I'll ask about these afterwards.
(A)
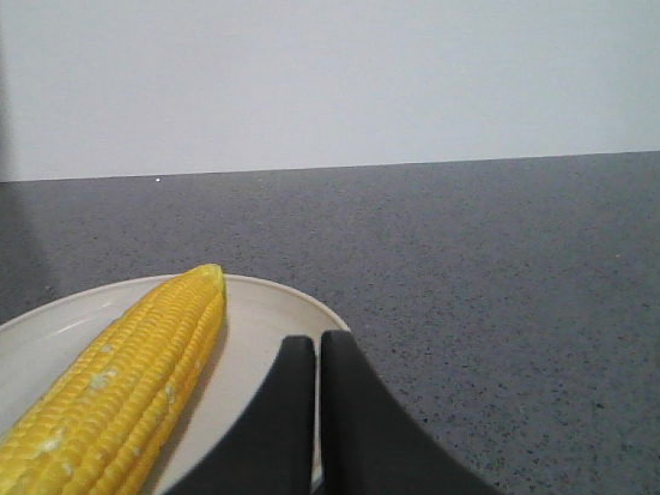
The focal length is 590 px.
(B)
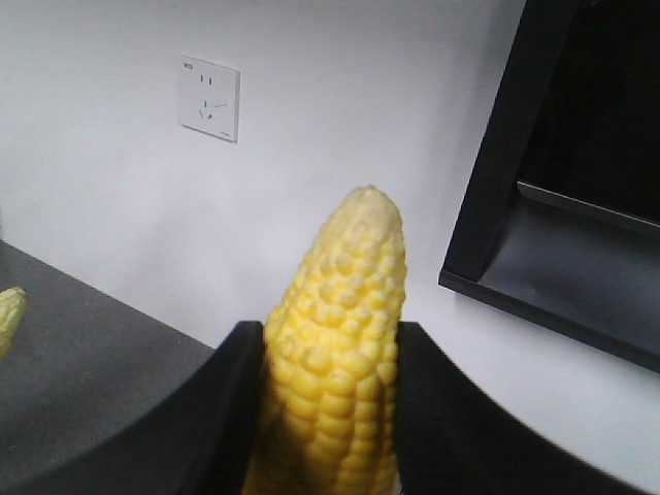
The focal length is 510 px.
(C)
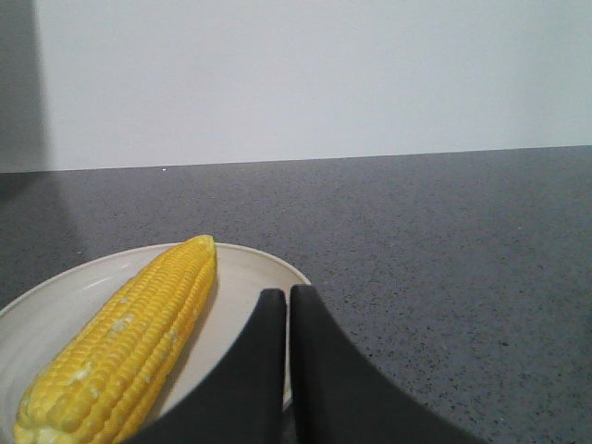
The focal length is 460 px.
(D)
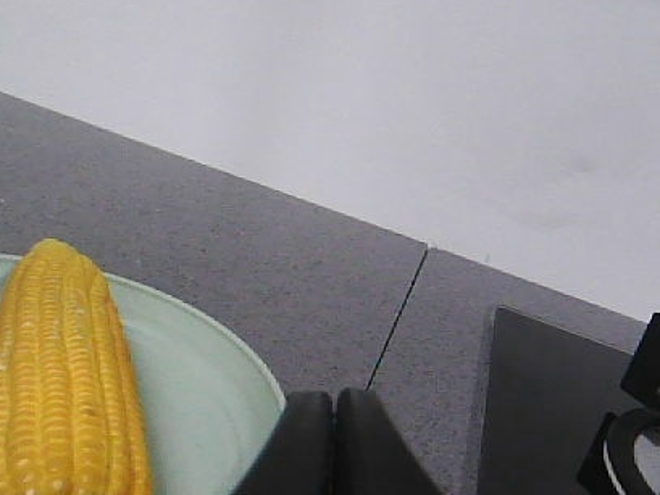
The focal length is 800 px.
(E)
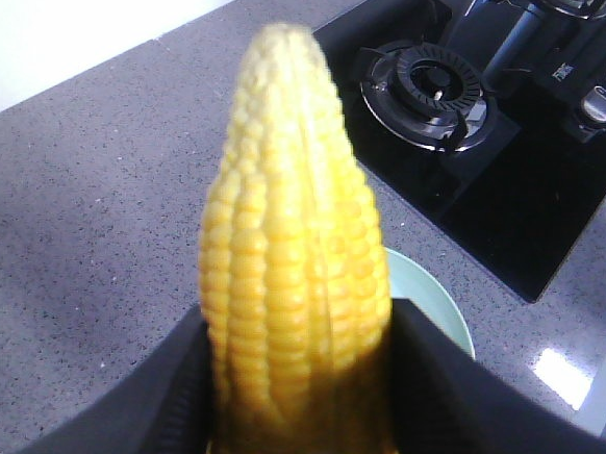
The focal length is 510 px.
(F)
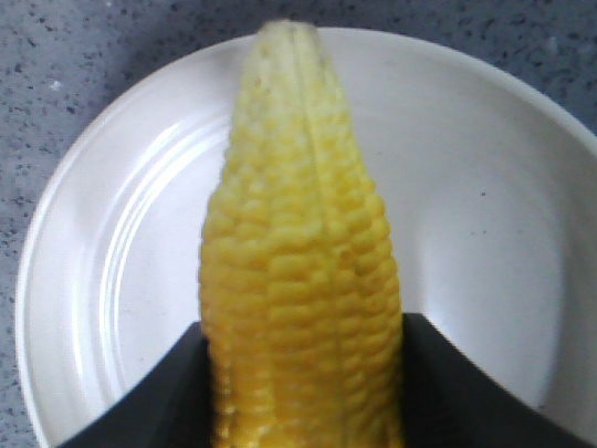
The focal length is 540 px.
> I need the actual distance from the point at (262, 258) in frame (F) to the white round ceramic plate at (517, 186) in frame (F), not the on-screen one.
Around 3.0 in
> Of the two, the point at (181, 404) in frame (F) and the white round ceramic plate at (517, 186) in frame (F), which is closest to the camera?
The point at (181, 404) in frame (F)
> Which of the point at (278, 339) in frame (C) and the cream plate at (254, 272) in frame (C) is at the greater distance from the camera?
The cream plate at (254, 272) in frame (C)
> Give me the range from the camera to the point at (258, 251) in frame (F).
Around 3.8 in
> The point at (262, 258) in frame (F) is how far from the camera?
Around 3.8 in
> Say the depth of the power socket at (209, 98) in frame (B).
Around 25.0 in
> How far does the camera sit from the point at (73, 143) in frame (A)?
Around 24.4 in
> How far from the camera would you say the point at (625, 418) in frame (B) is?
Around 21.8 in
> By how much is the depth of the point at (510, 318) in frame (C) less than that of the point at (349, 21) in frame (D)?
13.3 in
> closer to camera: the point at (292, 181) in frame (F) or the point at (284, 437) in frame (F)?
The point at (284, 437) in frame (F)
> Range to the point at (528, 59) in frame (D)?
Around 23.9 in
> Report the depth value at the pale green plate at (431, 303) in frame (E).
Around 19.2 in
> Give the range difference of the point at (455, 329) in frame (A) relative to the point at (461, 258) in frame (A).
Around -3.3 in
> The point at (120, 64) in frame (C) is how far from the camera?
Around 23.3 in
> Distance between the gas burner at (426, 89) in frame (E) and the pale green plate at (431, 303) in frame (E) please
Around 10.7 in
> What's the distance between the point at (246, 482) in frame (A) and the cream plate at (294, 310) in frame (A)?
Around 9.7 in
